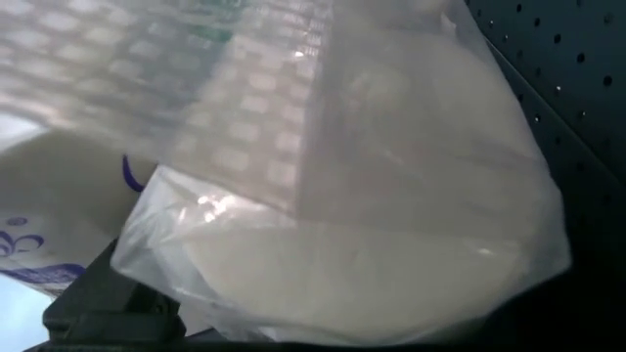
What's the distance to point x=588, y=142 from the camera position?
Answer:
19.8 centimeters
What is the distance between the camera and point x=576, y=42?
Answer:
20.6 centimeters
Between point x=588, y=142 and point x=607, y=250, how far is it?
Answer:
6.6 centimeters
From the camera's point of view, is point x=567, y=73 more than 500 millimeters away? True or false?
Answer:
False
